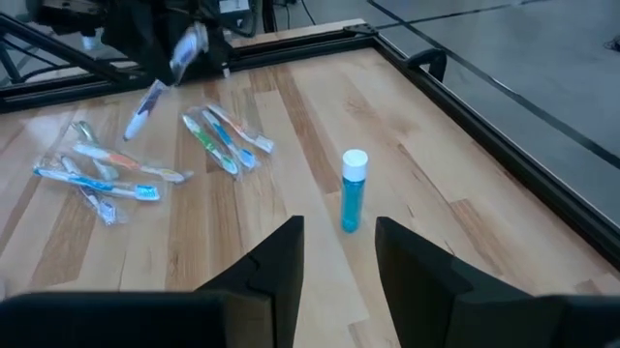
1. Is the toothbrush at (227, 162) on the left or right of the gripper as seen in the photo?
Left, no doubt.
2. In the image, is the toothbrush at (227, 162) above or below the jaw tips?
In the image, the toothbrush at (227, 162) is above the jaw tips.
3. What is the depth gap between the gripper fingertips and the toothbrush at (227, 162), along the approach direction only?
It's 30.4 centimeters.
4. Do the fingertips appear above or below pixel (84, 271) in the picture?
In the picture, the fingertips are above pixel (84, 271).
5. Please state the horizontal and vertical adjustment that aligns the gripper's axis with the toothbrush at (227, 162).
Go 12.2 centimeters left and 7.7 centimeters down.
